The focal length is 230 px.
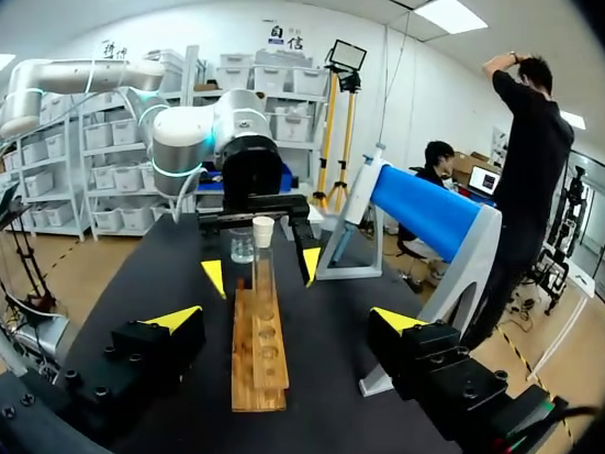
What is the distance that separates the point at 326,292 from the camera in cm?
46.7

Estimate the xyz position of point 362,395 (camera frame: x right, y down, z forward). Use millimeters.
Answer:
(88, 232, 253)

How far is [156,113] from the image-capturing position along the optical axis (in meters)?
0.413

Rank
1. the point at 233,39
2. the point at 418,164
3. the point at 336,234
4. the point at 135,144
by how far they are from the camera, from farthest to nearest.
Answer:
the point at 418,164
the point at 233,39
the point at 135,144
the point at 336,234

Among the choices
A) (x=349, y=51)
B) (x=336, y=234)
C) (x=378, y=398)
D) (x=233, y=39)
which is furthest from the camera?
(x=233, y=39)

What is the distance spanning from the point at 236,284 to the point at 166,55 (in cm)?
199.2

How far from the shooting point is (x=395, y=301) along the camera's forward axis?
45.0 cm

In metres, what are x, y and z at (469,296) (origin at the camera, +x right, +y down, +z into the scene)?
(0.205, 0.083, 0.220)

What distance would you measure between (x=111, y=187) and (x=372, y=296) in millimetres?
2390

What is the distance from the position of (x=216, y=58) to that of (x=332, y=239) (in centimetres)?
234.8

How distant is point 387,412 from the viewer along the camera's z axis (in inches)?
8.78

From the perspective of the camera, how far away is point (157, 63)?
17.86 inches

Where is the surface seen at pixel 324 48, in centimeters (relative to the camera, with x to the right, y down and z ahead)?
(27.0, -191.3, 195.2)

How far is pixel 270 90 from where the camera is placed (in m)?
1.663

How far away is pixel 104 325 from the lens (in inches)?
10.71

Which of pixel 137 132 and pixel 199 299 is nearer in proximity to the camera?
pixel 199 299

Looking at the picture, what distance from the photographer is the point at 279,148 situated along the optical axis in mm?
2362

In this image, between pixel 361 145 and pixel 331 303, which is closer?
pixel 331 303

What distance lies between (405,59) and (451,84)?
0.882 meters

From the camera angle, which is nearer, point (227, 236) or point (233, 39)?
point (227, 236)

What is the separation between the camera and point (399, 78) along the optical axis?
222.4 cm

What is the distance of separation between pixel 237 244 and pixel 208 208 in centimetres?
176.7

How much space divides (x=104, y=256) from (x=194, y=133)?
209.7cm
